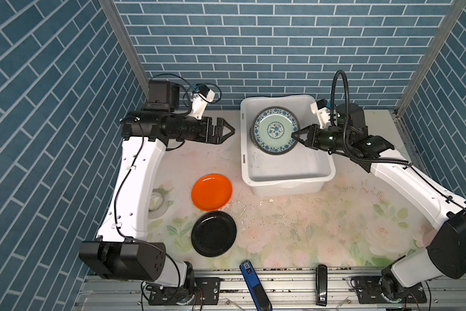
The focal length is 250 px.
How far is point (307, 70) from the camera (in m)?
1.096
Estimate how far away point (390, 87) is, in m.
1.167
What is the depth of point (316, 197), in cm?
95.1
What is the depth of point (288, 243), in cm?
84.5
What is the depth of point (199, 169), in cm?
102.9
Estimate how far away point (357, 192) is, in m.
0.965
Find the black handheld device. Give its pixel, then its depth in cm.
(321, 270), 75.5 cm
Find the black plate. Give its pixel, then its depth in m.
(214, 232), 0.856 m
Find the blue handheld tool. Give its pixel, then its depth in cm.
(263, 306), 67.7 cm
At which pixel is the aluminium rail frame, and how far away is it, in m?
(459, 307), 0.768 m
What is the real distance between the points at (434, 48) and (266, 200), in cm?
88.1
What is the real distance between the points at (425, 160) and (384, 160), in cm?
67.5
